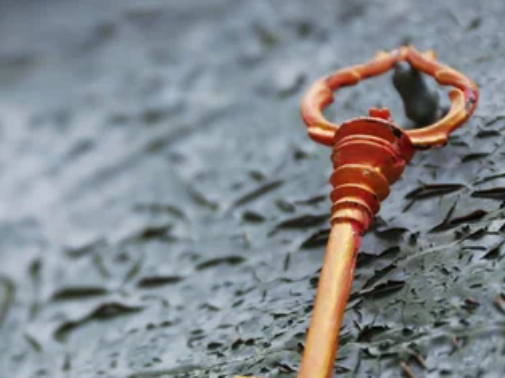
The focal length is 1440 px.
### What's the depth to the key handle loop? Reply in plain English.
Roughly 8.6 in.

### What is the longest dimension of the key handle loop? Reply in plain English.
around 1.0 in

